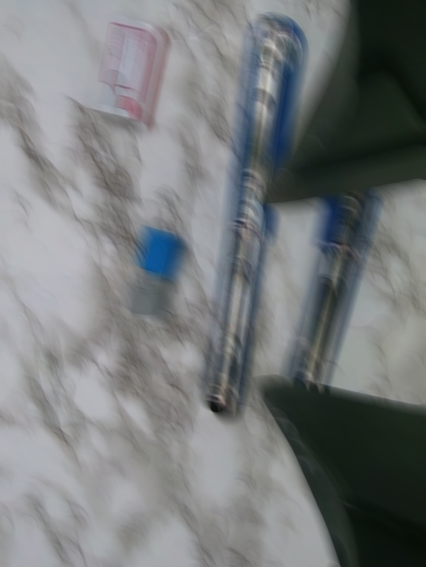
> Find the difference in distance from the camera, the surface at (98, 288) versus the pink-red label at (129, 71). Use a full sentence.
Along the optical axis, the surface at (98, 288) is offset behind the pink-red label at (129, 71) by 1.8 in.
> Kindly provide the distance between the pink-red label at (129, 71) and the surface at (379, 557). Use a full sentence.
As the crow flies, the pink-red label at (129, 71) to the surface at (379, 557) is 12.2 in.
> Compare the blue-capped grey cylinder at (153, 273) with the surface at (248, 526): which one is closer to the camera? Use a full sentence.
Depth-wise, of the blue-capped grey cylinder at (153, 273) and the surface at (248, 526), the nearer is the blue-capped grey cylinder at (153, 273).
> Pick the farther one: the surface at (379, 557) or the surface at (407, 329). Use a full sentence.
Comparing the surface at (379, 557) with the surface at (407, 329), the object at greater depth is the surface at (407, 329).
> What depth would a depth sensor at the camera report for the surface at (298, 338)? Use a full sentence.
The camera is separated from the surface at (298, 338) by 11.9 in.
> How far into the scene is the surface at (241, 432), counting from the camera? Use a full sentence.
The distance between the lens and the surface at (241, 432) is 12.8 in.
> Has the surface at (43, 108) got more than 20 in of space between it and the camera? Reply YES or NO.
NO
